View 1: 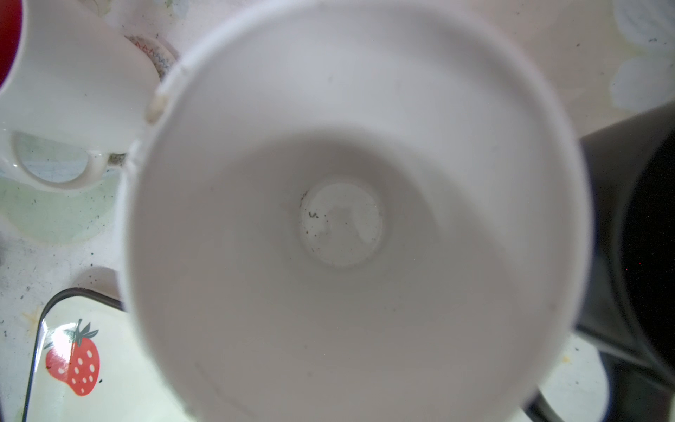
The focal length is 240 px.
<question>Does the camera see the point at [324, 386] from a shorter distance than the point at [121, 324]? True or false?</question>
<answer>True.</answer>
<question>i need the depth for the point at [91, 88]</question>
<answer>142 mm.</answer>
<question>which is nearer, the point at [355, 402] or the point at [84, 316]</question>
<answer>The point at [355, 402].</answer>
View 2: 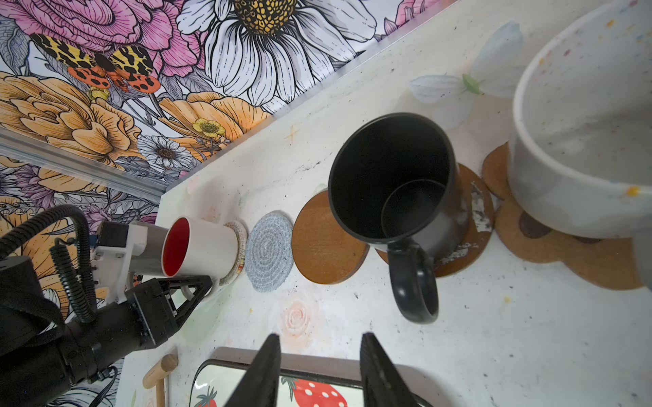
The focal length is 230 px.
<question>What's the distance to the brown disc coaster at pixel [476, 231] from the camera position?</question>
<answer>186 mm.</answer>
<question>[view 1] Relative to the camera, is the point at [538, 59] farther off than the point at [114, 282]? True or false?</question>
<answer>False.</answer>
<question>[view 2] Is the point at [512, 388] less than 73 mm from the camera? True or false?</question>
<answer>False.</answer>
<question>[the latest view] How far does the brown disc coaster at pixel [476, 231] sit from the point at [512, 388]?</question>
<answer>105 mm.</answer>
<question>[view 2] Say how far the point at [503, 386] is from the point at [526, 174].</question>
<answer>142 mm.</answer>
